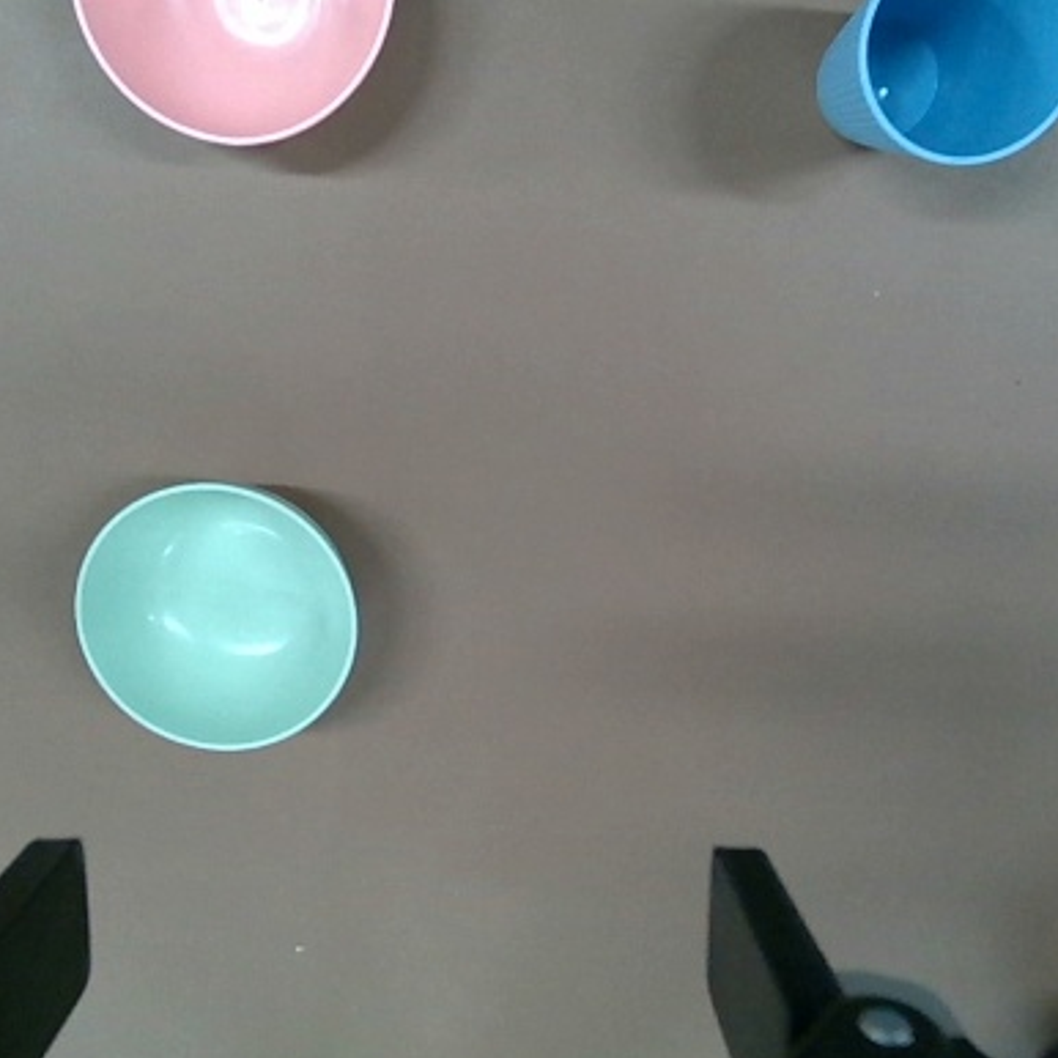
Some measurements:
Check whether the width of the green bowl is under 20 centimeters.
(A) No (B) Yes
B
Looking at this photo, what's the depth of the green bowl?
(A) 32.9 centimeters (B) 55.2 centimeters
B
